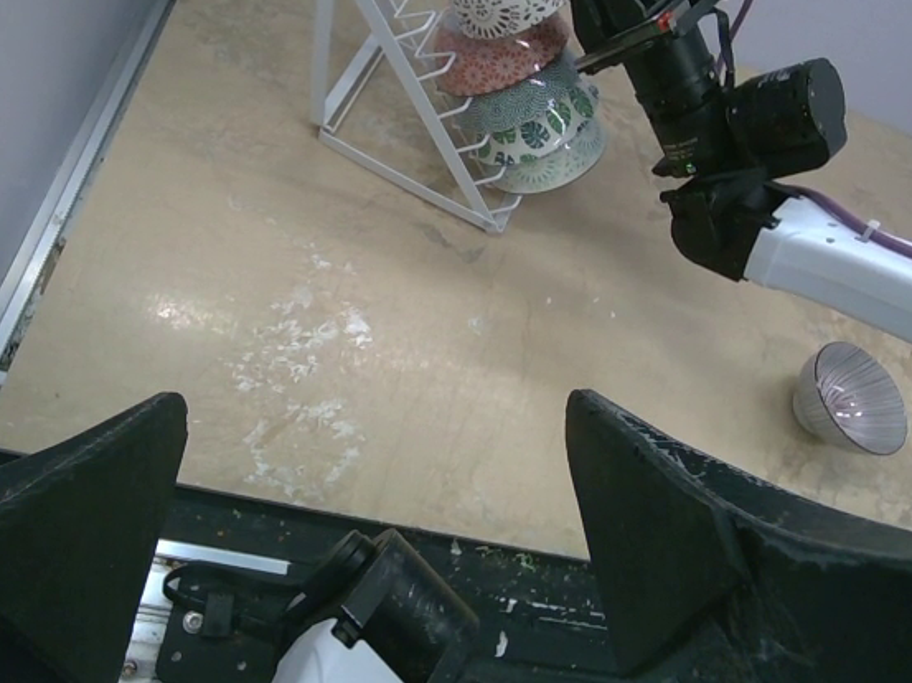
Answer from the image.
From fingertips to the red floral bowl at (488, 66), what's the distance, in m? Leave out the unit. -> 0.408
